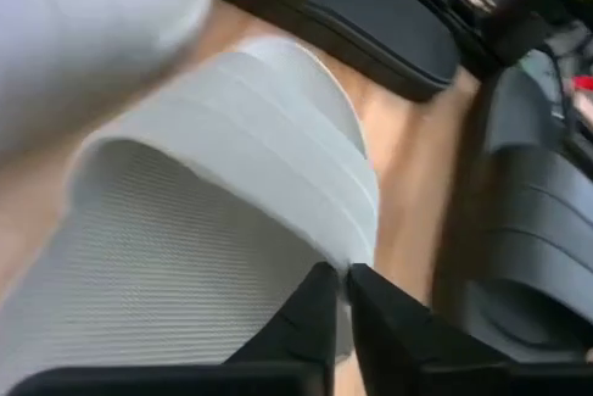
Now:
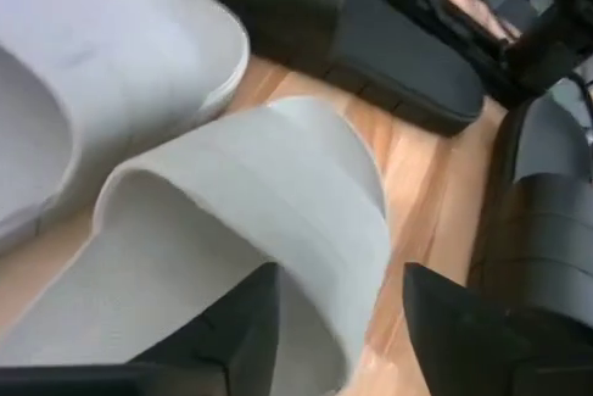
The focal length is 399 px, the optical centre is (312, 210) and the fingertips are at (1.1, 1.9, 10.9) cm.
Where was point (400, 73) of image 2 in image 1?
[376, 31]
